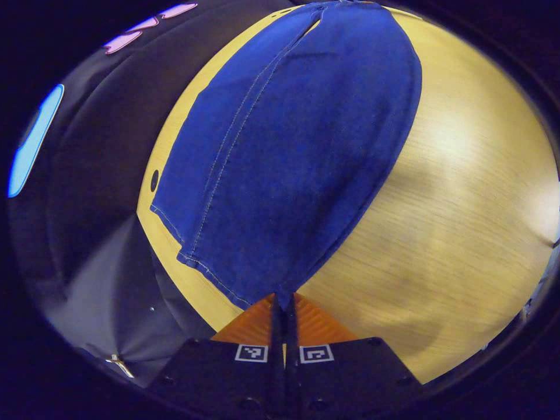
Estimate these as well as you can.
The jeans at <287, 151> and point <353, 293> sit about 0.136 metres from each other.
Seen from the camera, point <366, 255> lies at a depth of 0.112 metres.
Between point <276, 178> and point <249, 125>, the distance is 0.078 metres.
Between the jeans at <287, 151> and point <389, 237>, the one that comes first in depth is point <389, 237>.
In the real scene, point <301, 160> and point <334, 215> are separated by 0.055 metres, point to point.
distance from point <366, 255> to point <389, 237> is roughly 0.022 metres
